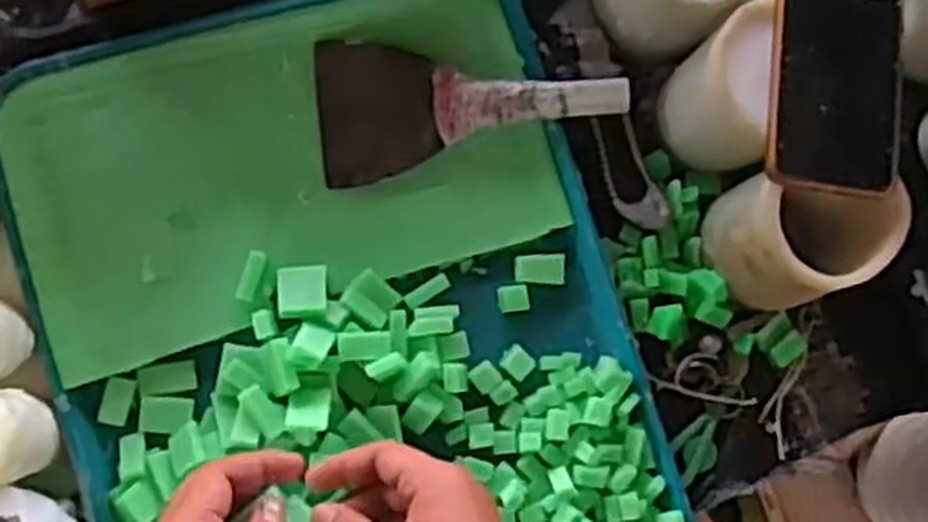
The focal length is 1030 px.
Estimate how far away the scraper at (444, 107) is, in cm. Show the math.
Opposite edges: (316, 111), (629, 111)
Actual size ~ 19.9 cm
Size in pixels = 629 - 316 = 313 px
Depth = focal length * actual size / size in pixels = 1030 * 19.9 / 313 = 65.5 cm
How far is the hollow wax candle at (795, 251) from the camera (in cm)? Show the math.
Opposite edges: (701, 226), (908, 235)
Actual size ~ 12.6 cm
Size in pixels = sqrt((908 - 701)**2 + (235 - 226)**2) = 207 px
Depth = focal length * actual size / size in pixels = 1030 * 12.6 / 207 = 62.7 cm
